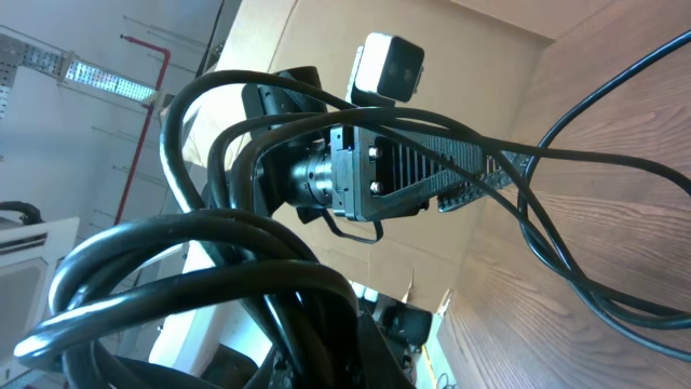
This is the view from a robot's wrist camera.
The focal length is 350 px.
How much farther into the scene does pixel (118,145) lie than pixel (261,180)? Give it in inches.
Answer: 116.3
Pixel (171,77) nearer to the lens than pixel (571,200)?
Answer: no
Which is nearer to the camera, would you say: pixel (639,238) or pixel (78,148)?
Answer: pixel (639,238)
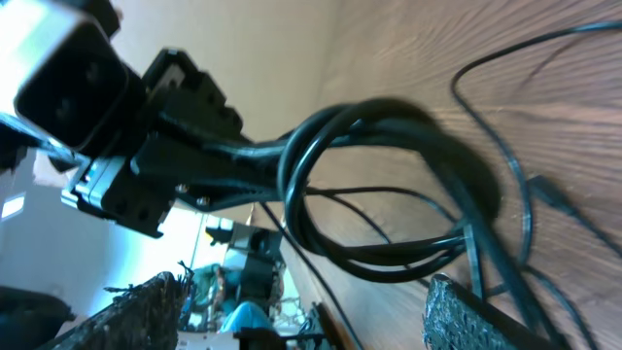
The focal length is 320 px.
How much farther into the scene does pixel (520,144) lie than pixel (141,147)? Give it in inches.
Answer: 5.0
Pixel (393,294) nearer to the lens than pixel (396,82)?
Answer: yes
Which is nearer to the camera, would you say: pixel (343,27) or pixel (51,231)?
Answer: pixel (343,27)
